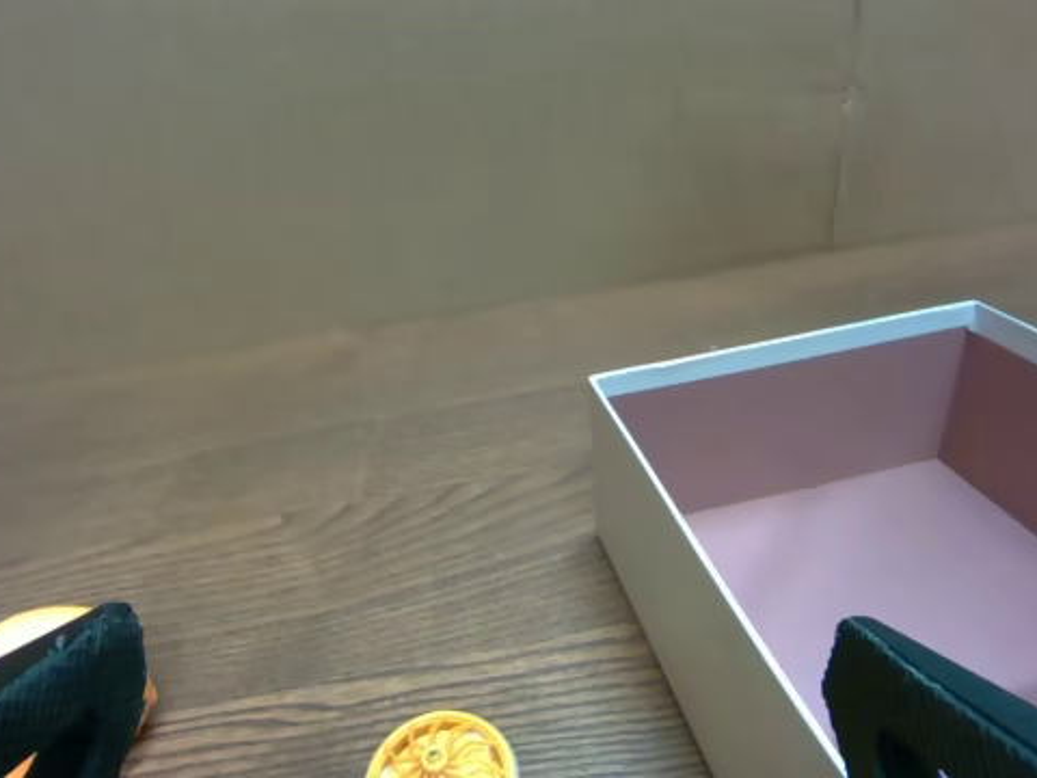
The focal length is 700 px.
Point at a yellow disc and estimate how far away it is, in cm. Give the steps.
Pixel: (448, 744)
Endpoints: (383, 744), (508, 744)
Size in the image = 508 - 383 = 125 px
True size ≈ 4.3 cm
Distance from the camera = focal length × true size / size in the image = 700 × 4.3 / 125 = 24.1 cm
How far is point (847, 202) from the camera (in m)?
0.610
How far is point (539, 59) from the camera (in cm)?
52.2
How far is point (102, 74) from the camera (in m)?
0.492
